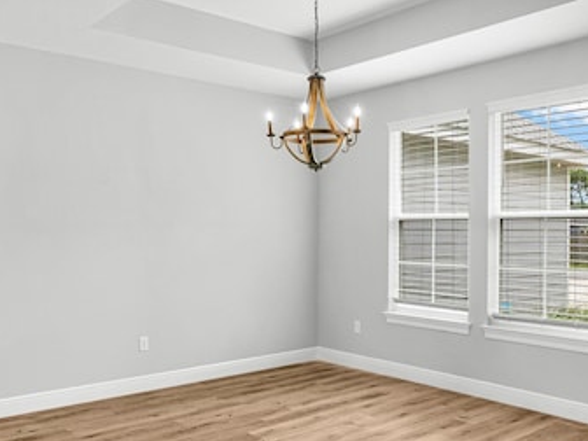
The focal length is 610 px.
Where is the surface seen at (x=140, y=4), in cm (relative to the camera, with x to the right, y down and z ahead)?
(-113, -160, 462)

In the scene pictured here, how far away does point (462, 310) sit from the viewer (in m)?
5.31

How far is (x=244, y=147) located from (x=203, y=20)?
1.45 meters

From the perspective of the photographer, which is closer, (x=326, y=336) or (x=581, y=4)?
(x=581, y=4)

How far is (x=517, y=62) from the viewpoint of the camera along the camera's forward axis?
477 centimetres

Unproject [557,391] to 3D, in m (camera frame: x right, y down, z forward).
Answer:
(1.95, 1.26, 4.45)

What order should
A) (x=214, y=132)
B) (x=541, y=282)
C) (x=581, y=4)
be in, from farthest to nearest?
(x=214, y=132) > (x=541, y=282) > (x=581, y=4)

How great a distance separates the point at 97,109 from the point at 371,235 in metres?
2.75

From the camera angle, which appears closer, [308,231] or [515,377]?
[515,377]

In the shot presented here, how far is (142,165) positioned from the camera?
539cm

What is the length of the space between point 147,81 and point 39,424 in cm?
289

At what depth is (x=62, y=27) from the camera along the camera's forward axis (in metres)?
4.33

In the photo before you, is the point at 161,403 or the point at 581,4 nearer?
the point at 581,4

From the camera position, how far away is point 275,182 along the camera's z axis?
6.28 m

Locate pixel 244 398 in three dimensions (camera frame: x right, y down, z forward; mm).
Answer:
(-408, 1473, 5084)

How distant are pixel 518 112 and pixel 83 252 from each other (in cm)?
368

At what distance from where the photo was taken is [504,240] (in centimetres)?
494

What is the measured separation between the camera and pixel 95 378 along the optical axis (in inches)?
200

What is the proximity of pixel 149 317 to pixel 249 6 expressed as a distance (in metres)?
2.73

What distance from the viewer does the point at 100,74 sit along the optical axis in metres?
5.15

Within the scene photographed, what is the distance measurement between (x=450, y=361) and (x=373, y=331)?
3.12ft

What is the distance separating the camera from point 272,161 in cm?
625

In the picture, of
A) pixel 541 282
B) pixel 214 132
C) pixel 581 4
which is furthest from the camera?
pixel 214 132
